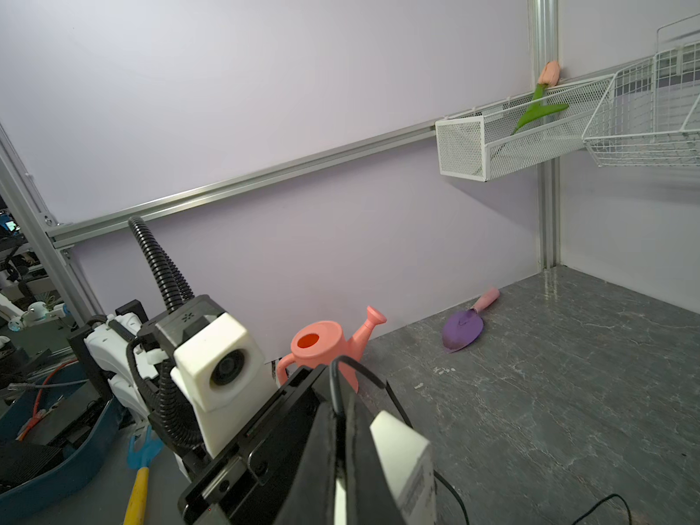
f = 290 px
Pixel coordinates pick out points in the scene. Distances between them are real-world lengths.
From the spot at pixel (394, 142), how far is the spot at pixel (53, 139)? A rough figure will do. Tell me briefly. Estimated: 597 millimeters.
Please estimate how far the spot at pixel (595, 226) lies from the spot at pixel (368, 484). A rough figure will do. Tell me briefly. About 823 millimeters, straight-line.
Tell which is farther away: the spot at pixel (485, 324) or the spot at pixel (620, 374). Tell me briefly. The spot at pixel (485, 324) is more distant.
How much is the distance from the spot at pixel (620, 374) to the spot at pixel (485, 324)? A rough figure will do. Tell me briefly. Around 210 millimeters, point to point.
